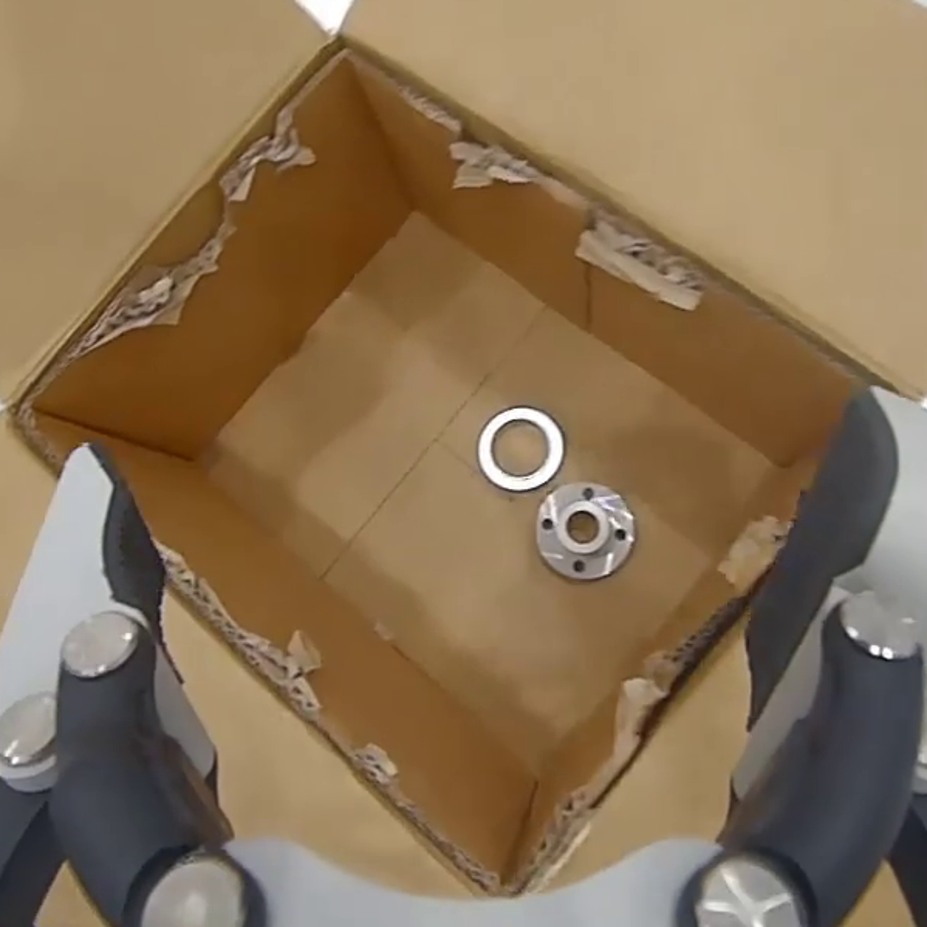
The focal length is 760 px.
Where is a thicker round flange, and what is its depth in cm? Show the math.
Pixel: (581, 531)
Endpoints: (536, 532), (635, 532)
Apparent span = 635 − 536 = 99 px
True span ≈ 5.6 cm
Distance = focal length × true span ÷ apparent span = 760 × 5.6 ÷ 99 = 43.0 cm
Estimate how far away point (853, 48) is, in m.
0.287
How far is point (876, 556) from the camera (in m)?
0.082
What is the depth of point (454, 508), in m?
0.449
